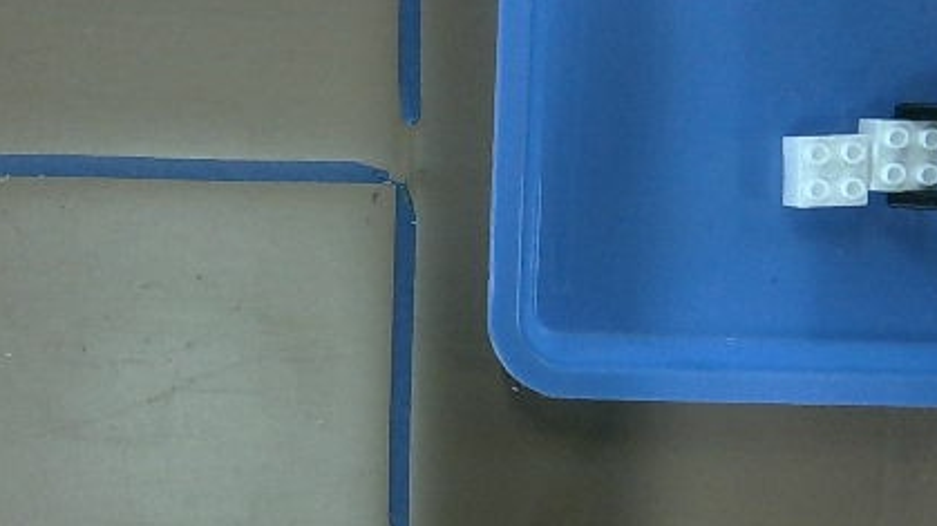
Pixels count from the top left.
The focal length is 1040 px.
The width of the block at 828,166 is 3.7 cm.
